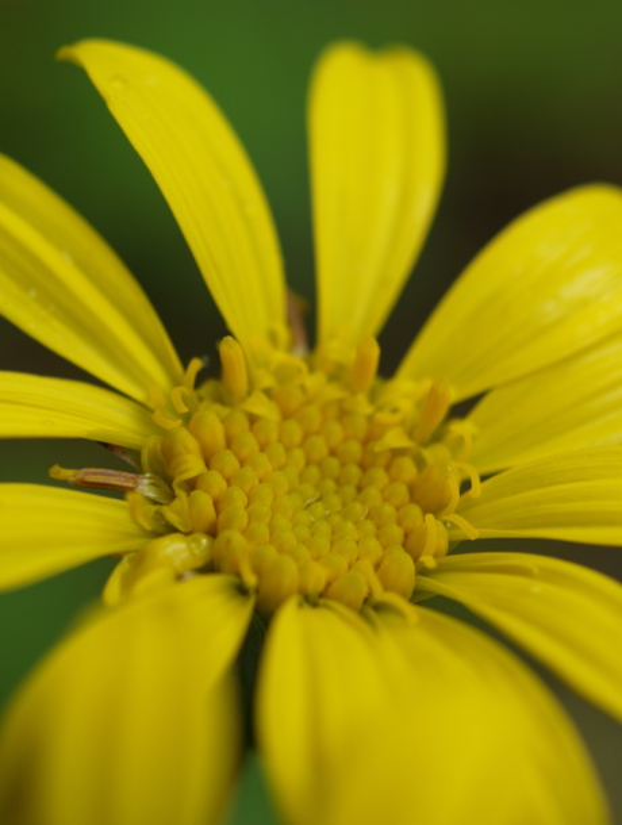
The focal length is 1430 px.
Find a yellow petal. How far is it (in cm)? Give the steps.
Pixel: (198, 181)
Edges: (119, 43), (284, 341)
Size in the image = √((284 − 119)² + (341 − 43)²) = 341 px
Physical size ≈ 1.3 cm
Depth = focal length × physical size / size in the image = 1430 × 1.3 / 341 = 5.5 cm
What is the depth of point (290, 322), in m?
0.054
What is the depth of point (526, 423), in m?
0.053
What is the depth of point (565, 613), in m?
0.042
